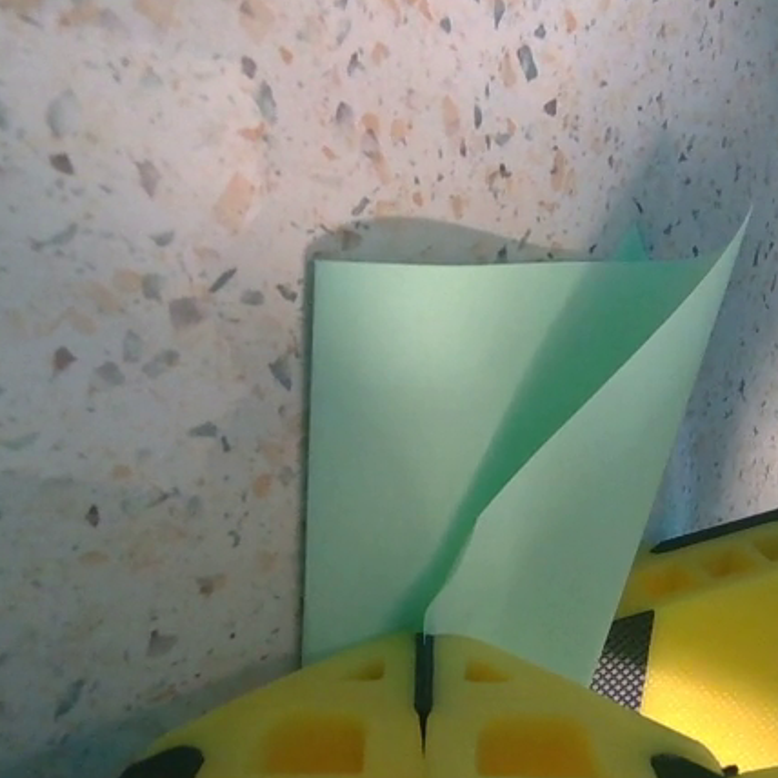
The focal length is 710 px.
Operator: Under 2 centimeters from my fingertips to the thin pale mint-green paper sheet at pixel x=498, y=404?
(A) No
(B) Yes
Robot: (A)
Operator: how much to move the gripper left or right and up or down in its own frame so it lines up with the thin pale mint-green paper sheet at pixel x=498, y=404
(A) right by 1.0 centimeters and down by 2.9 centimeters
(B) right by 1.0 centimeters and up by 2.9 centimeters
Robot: (B)
